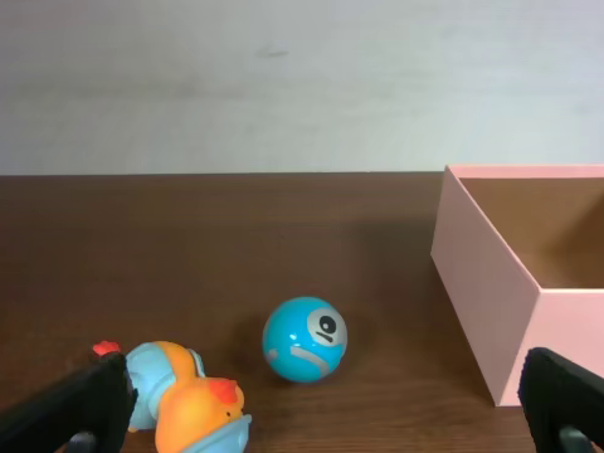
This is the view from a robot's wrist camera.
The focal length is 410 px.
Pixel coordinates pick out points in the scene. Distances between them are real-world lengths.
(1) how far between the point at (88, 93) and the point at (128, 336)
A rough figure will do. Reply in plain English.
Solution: The point at (88, 93) and the point at (128, 336) sit about 38 centimetres from each other.
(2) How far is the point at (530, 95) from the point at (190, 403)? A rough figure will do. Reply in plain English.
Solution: The straight-line distance between the point at (530, 95) and the point at (190, 403) is 58 centimetres.
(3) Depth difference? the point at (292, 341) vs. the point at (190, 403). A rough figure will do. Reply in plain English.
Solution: Behind the point at (190, 403), at a greater camera distance, sits the point at (292, 341), by 4 centimetres.
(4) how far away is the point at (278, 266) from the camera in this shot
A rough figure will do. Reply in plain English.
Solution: In this image, the depth of the point at (278, 266) is roughly 42 centimetres.
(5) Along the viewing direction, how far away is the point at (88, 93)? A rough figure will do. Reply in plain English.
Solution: The range from the camera to the point at (88, 93) is 57 centimetres.
